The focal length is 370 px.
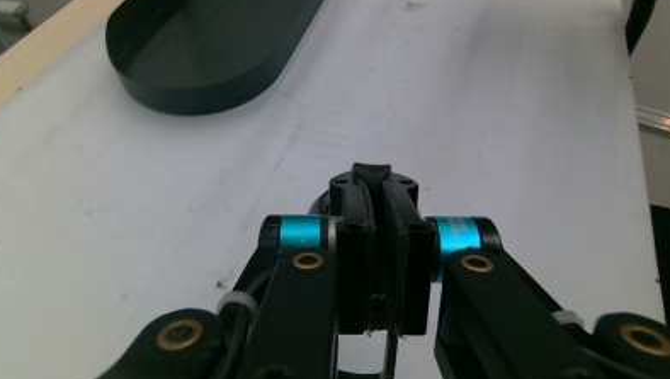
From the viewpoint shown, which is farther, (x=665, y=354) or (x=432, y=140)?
(x=432, y=140)

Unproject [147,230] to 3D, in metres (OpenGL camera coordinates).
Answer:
(-0.126, -0.027, -0.246)

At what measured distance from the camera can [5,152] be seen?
0.277 metres

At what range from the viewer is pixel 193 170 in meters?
0.272

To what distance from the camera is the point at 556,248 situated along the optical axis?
0.245 metres

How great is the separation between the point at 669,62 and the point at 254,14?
125.8 cm

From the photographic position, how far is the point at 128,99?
309 millimetres

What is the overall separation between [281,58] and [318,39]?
0.188 feet

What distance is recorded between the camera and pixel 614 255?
242 mm

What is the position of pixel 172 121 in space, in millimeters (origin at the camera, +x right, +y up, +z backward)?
(-131, 55, -297)

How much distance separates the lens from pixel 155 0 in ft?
1.188

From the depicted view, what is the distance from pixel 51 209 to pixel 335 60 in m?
0.253

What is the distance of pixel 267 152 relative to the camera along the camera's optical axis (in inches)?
11.12

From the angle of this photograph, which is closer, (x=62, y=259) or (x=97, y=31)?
(x=62, y=259)

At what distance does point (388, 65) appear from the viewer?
0.338 meters

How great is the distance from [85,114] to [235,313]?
0.312 metres

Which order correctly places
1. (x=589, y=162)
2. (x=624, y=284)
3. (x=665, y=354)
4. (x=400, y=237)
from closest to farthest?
(x=665, y=354) → (x=400, y=237) → (x=624, y=284) → (x=589, y=162)
